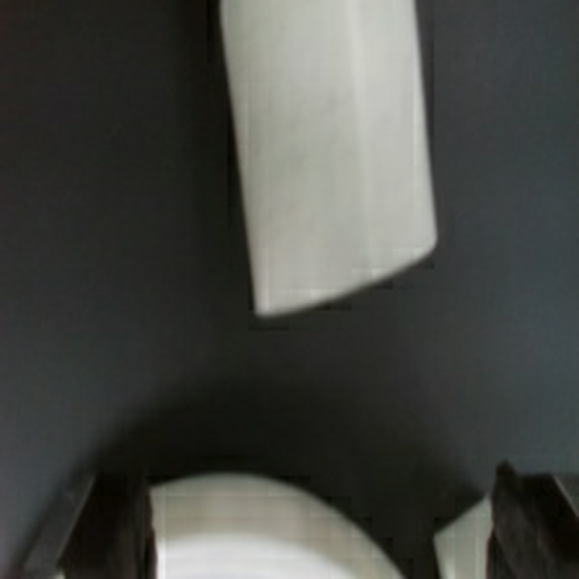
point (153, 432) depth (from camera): 4.9 inches
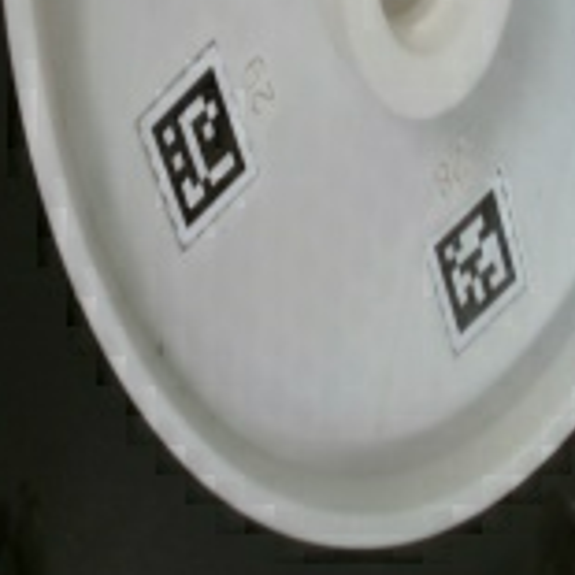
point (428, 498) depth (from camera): 8.0 inches
